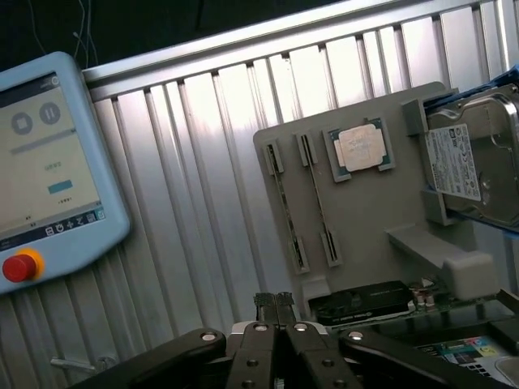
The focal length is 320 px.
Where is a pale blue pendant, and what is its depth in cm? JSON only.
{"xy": [49, 162], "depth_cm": 34.5}
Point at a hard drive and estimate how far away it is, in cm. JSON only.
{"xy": [474, 162], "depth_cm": 24.2}
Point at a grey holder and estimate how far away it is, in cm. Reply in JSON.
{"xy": [381, 220], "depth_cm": 34.8}
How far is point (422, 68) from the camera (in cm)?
33.4
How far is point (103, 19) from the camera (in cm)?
115.6
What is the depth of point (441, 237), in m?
0.346
